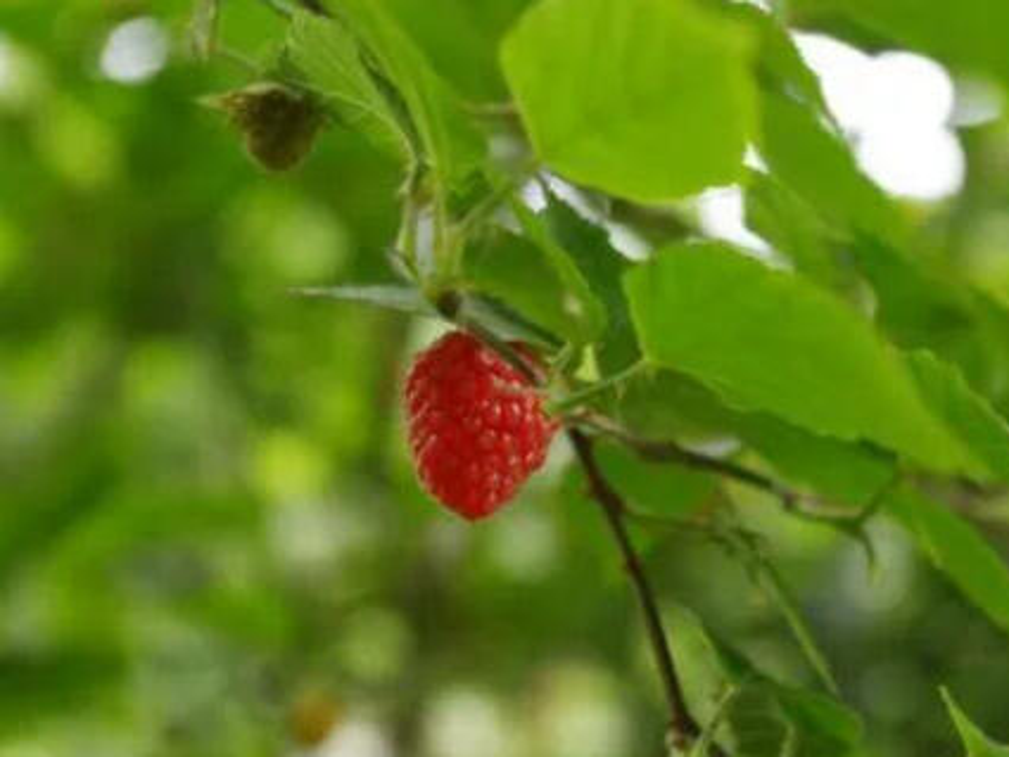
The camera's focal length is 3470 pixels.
need width of the red raspberry @ (473, 425)
Answer in centimeters. Just the number. Answer: 1.6
need distance the green leaf @ (815, 364) to the red raspberry @ (473, 425)
Answer in centimeters. Just the number. Answer: 6.8
How far away from the viewer does the green leaf @ (815, 364) sit, in centimeters? Just the number. Answer: 36.3
How far is the red raspberry @ (473, 425) from me, looking through this camera, in centimeters? Just the number. Answer: 41.9
